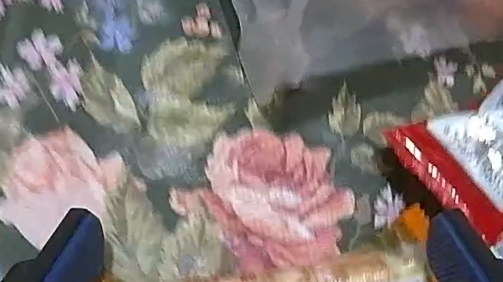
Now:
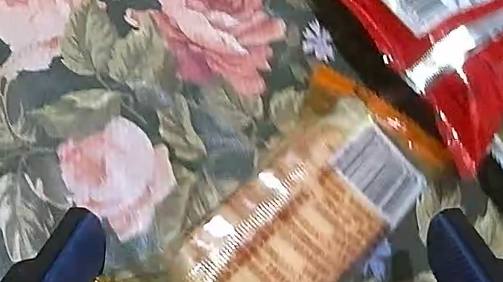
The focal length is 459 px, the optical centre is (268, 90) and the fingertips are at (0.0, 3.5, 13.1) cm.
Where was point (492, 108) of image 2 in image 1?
out of view
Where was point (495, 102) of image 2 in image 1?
out of view
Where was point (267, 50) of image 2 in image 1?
[335, 231]
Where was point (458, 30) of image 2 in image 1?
out of view
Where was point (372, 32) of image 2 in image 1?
[452, 202]
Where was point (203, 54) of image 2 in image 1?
[265, 246]
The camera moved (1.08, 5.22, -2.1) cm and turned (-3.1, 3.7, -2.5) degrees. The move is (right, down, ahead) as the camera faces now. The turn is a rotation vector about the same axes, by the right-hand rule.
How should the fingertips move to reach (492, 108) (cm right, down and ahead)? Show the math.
In image 1: out of view, so can't triangulate
Estimated depth ≈ 14.3 cm
Right of the camera ≈ 7.6 cm
Down from the camera ≈ 0.6 cm
Offset = (right, down, depth) − fingertips = (7.6, 0.6, 14.3) − (0.0, 3.5, 13.1) = (7.6, -2.9, 1.2) cm
Is that point where the fingertips would close? no
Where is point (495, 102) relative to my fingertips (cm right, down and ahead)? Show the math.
In image 1: out of view, so can't triangulate
Estimated depth ≈ 14.4 cm
Right of the camera ≈ 7.8 cm
Down from the camera ≈ 0.4 cm
Offset = (right, down, depth) − fingertips = (7.8, 0.4, 14.4) − (0.0, 3.5, 13.1) = (7.8, -3.1, 1.3) cm
Is that point where the fingertips would close? no
